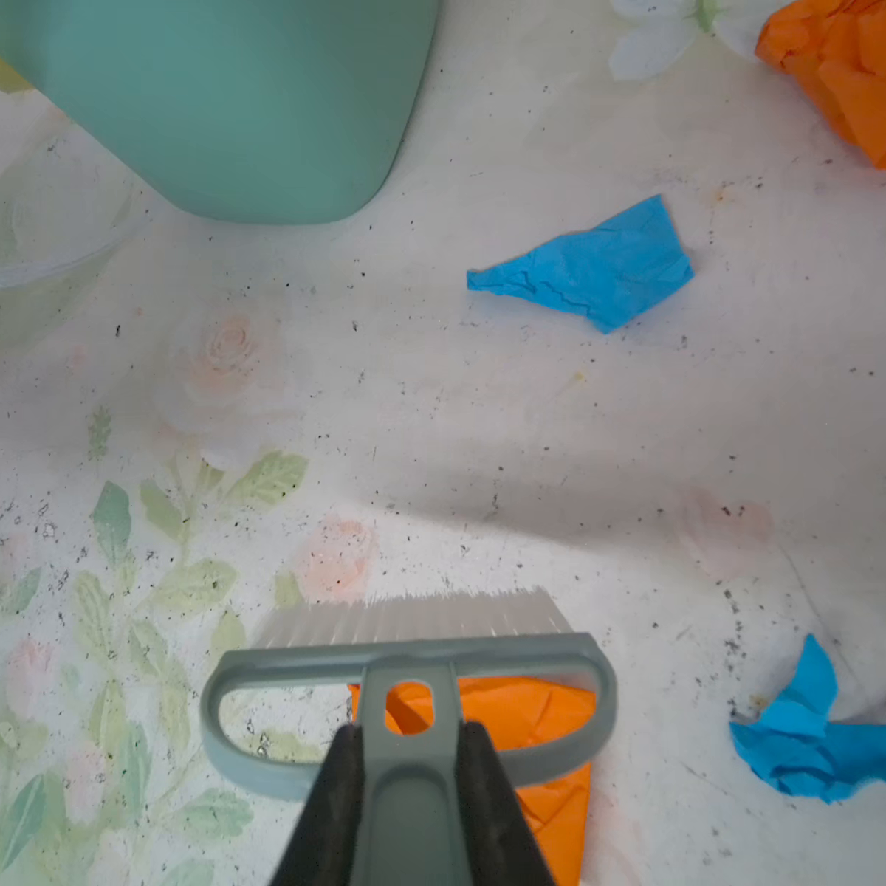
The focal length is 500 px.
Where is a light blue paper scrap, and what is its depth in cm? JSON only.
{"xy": [604, 272], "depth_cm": 23.4}
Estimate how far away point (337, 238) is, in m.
0.302
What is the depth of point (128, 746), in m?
0.277
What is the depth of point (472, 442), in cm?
24.7
